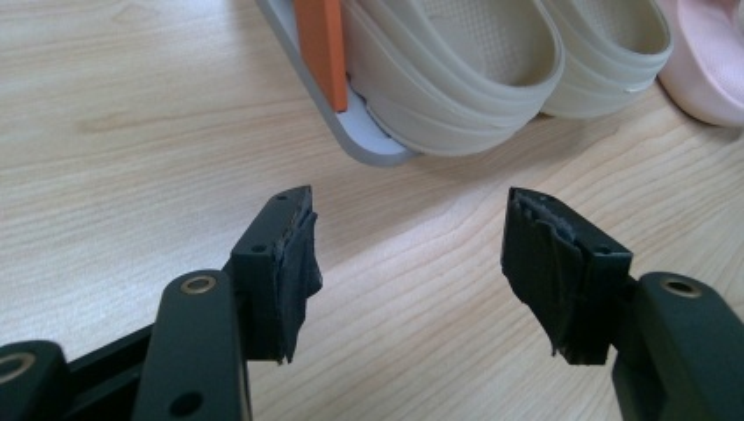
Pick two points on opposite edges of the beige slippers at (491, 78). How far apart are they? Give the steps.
True span ≈ 16.3 cm
Edge pixels: (351, 78), (655, 78)
Span in pixels = 655 - 351 = 304 px
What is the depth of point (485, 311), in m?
0.18
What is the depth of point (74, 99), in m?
0.16
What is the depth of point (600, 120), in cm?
26.8
